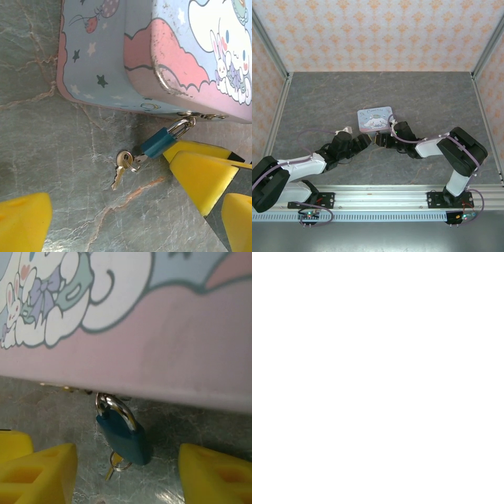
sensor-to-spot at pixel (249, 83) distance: 6 in
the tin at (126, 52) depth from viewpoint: 3 in
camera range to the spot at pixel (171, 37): 3 in
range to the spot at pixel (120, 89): 4 in
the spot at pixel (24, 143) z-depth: 4 in
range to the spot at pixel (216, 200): 5 in
